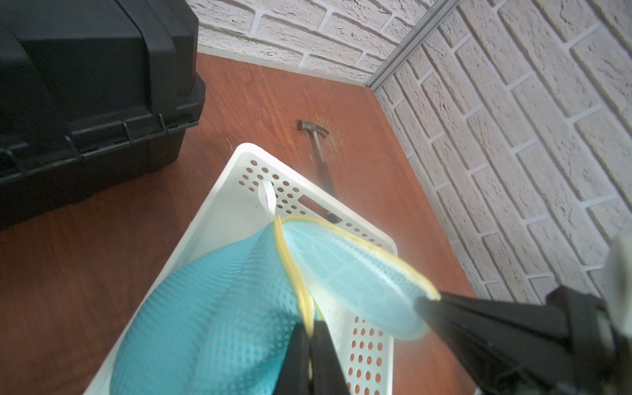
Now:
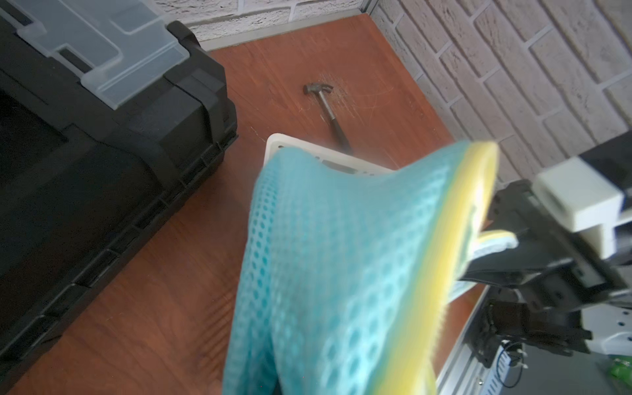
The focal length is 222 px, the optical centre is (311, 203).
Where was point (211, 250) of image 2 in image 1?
[102, 275]
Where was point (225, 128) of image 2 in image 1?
[179, 104]
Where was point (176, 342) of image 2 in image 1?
out of view
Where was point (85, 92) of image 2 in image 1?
out of view
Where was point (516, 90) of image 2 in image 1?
[502, 190]
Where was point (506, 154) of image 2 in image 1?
[488, 251]
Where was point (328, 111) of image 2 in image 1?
[318, 152]
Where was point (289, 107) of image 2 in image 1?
[278, 135]
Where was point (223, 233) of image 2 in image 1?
[135, 254]
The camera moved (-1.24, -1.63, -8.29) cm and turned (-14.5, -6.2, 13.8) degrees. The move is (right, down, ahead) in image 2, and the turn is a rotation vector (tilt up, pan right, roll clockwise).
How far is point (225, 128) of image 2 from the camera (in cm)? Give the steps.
In image 1: (179, 104)
Lens distortion: small
Without the rotation = (179, 104) rotated by (14.5, 6.2, -13.8) degrees = (167, 74)
Parallax in x = 167 - 225 = -58 px
Pixels from centre = 167 - 311 = -144 px
Depth = (focal length × move right - pixels from centre × move ahead) / parallax = (222 × (-1.24) - (-144) × (-8.29)) / (-58) = (-275.28 - 1193.76) / (-58) = -1469.04 / (-58) = 25.3 cm
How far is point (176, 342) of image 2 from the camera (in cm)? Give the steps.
In image 1: out of view, so can't triangulate
Estimated depth ≈ 28.8 cm
